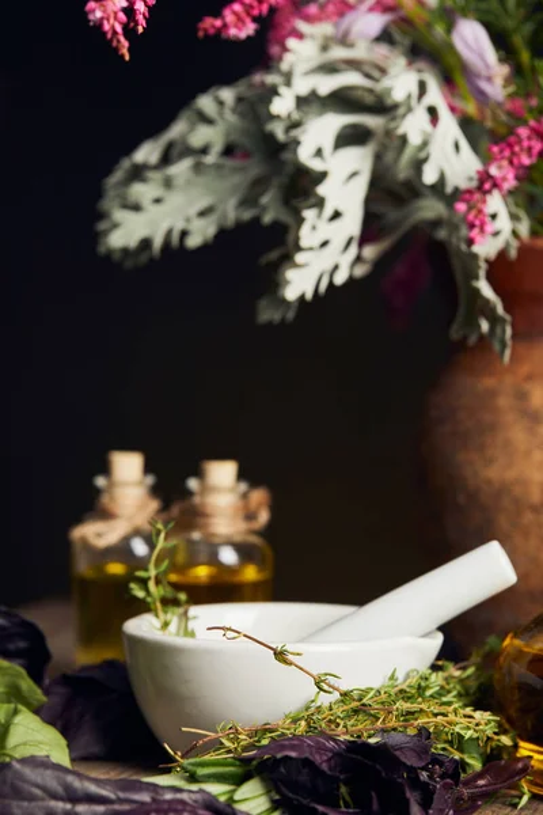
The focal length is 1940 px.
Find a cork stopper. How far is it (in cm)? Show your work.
Location: (126, 481)
Edges: (126, 450), (126, 515)
Size in pixels = 515 − 450 = 65 px
Actual size ≈ 3.1 cm
Depth = focal length × actual size / size in pixels = 1940 × 3.1 / 65 = 92.5 cm
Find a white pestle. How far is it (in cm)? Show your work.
Location: (426, 598)
Edges: (304, 641), (511, 563)
Size in pixels = √((511 − 304)² + (641 − 563)²) = 221 px
Actual size ≈ 8.4 cm
Depth = focal length × actual size / size in pixels = 1940 × 8.4 / 221 = 73.7 cm
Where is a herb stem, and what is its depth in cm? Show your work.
Location: (277, 655)
Edges: (212, 625), (344, 692)
Size in pixels = √((344 − 212)² + (692 − 625)²) = 148 px
Actual size ≈ 5.0 cm
Depth = focal length × actual size / size in pixels = 1940 × 5.0 / 148 = 65.5 cm
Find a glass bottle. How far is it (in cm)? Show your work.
Location: (110, 557)
Edges: (88, 663), (132, 451)
Size in pixels = √((132 − 88)² + (663 − 451)²) = 217 px
Actual size ≈ 10.0 cm
Depth = focal length × actual size / size in pixels = 1940 × 10.0 / 217 = 89.4 cm
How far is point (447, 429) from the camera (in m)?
0.867
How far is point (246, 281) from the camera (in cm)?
118.9
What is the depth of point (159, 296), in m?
1.208
